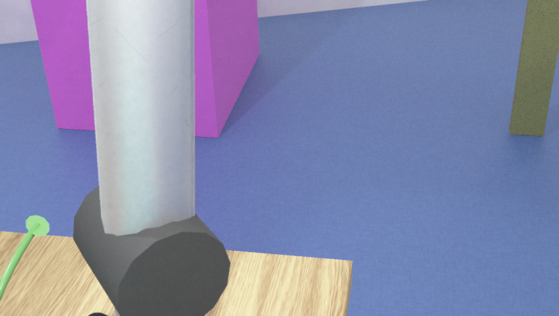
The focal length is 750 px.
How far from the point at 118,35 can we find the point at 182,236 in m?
0.134

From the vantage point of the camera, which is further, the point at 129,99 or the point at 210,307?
the point at 210,307

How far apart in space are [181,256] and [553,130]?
214.7 cm

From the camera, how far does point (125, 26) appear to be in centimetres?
41.5

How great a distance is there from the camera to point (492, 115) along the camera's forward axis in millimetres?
2503

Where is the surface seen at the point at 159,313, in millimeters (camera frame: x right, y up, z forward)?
(-79, -103, 493)

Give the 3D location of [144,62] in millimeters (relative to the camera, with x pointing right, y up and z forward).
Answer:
(-77, 54, 426)

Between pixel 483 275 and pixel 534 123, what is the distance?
74.0 centimetres

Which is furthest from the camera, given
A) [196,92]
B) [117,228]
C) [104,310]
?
[196,92]

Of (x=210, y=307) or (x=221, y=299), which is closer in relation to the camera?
(x=210, y=307)

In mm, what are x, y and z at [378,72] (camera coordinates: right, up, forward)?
(371, 321, 2824)

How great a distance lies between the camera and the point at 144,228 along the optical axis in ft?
1.567

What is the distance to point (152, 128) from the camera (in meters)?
0.446

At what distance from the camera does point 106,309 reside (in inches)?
28.00

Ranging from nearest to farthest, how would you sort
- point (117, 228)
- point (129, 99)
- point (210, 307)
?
point (129, 99) < point (117, 228) < point (210, 307)

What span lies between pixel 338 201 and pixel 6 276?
1757 millimetres

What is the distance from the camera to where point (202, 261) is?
493 millimetres

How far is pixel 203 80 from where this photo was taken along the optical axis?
2.324 m

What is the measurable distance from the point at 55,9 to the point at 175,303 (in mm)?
1970

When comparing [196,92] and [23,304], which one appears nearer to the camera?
[23,304]

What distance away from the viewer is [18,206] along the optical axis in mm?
2123

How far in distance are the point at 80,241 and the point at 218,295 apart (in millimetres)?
104

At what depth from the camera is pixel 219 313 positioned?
70.2 cm
